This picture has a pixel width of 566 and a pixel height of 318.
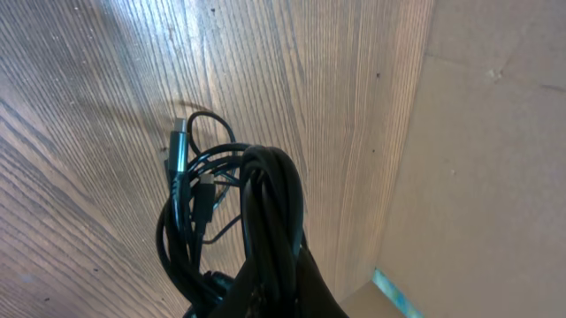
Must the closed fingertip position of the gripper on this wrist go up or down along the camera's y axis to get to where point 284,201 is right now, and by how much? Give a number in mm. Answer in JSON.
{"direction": "up", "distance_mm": 21}

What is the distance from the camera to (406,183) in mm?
658

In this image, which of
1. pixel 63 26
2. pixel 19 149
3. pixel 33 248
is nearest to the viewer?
pixel 63 26

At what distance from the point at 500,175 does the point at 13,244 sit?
0.658 metres

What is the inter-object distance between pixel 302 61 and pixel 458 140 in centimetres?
33.5

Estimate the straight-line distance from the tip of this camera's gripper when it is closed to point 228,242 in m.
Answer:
0.393

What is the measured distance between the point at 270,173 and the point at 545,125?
47.9cm

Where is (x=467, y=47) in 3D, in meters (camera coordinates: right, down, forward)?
(0.280, -0.172, 0.436)

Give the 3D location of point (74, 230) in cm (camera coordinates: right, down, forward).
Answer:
(-23.1, 7.8, 31.4)

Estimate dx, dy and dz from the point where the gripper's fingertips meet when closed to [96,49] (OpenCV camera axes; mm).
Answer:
(-160, -128, 149)

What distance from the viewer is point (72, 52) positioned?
236 millimetres

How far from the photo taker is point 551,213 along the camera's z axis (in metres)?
0.429

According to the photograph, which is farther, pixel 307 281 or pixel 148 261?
pixel 148 261

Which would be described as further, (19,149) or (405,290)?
(405,290)

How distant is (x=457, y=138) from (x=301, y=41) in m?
0.347

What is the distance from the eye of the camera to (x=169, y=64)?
11.11 inches

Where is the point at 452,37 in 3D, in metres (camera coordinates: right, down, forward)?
(0.264, -0.192, 0.449)

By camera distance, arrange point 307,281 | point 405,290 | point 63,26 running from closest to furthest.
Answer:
point 307,281
point 63,26
point 405,290

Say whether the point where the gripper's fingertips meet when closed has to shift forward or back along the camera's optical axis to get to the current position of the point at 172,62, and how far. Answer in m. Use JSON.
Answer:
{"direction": "forward", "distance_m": 0.187}

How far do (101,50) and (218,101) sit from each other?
122 millimetres

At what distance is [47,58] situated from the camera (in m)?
0.229

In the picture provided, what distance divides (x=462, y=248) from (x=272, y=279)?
0.663m

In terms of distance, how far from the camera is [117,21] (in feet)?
0.794

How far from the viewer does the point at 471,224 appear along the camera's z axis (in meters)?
0.554

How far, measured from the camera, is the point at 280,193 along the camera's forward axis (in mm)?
84

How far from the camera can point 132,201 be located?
335 millimetres
